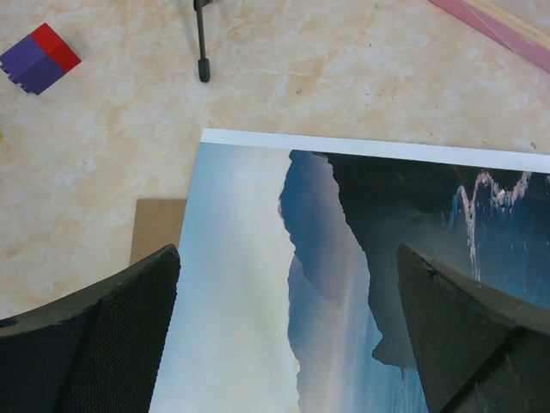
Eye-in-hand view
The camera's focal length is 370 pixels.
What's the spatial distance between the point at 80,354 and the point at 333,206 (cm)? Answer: 26.9 cm
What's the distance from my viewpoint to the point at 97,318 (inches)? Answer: 3.4 in
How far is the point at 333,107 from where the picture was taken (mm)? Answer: 356 mm
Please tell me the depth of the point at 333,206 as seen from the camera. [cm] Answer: 33.0 cm
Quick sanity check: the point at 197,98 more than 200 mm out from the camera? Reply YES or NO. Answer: YES
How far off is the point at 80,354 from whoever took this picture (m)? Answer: 0.079 m
